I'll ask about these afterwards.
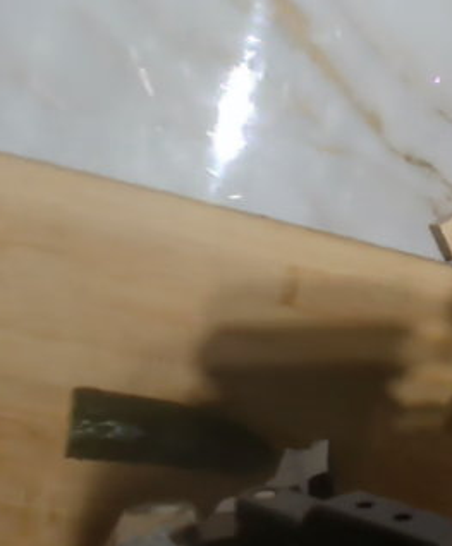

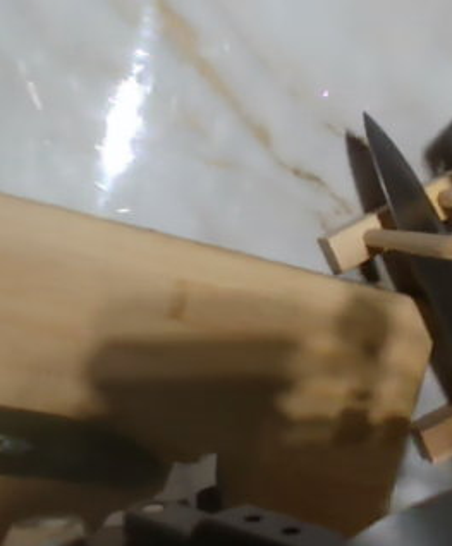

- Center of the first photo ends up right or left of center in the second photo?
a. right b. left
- b
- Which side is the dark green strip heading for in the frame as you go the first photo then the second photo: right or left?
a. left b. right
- a
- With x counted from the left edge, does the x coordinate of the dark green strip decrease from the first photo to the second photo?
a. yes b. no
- a
